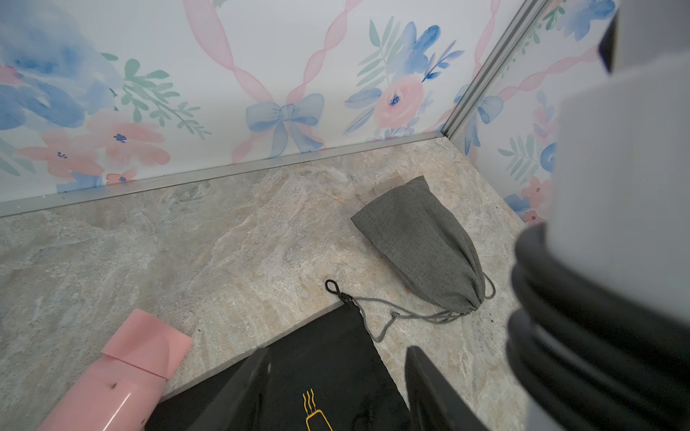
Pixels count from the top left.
Between the claim that the grey pouch is further left than the pink hair dryer and the claim that the pink hair dryer is further left than the grey pouch, which is correct, the second claim or the first claim?
1: the second claim
2: the first claim
1
Turned a quarter turn clockwise, would the pink hair dryer sit above the grey pouch in the picture?
1: no
2: yes
2
Rotating the picture 90 degrees counterclockwise, which would sit farther left, the pink hair dryer or the grey pouch?
1: the grey pouch
2: the pink hair dryer
1
